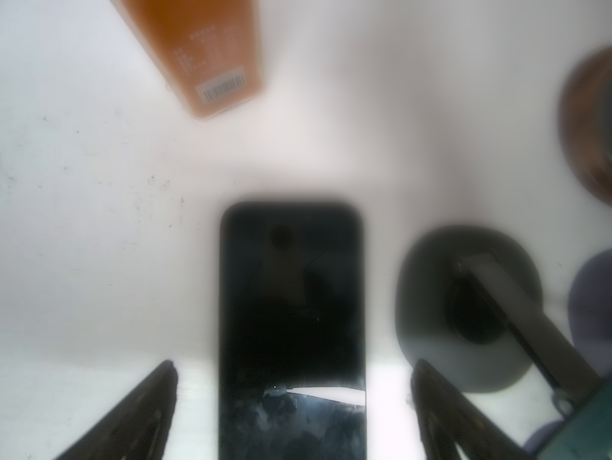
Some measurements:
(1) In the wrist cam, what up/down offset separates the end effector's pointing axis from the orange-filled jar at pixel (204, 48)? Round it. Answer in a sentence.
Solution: In the eye-in-hand camera, the up/down gap between the gripper's aim and the orange-filled jar at pixel (204, 48) is 4 in up.
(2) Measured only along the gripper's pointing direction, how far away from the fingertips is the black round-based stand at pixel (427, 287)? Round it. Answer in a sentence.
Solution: The approach-axis offset between the TCP and the black round-based stand at pixel (427, 287) is 2 in.
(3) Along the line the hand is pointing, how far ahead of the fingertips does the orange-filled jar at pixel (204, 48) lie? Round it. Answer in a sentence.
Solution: Along the gripper's pointing direction, the orange-filled jar at pixel (204, 48) lies ahead of the fingertips by 2 in.
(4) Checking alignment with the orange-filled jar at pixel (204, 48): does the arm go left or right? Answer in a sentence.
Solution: Compared with the jaws, the orange-filled jar at pixel (204, 48) is off to the left.
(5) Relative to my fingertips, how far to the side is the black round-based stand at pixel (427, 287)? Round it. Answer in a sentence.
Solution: Measured left/right from the fingertips, the black round-based stand at pixel (427, 287) sits 3 in right.
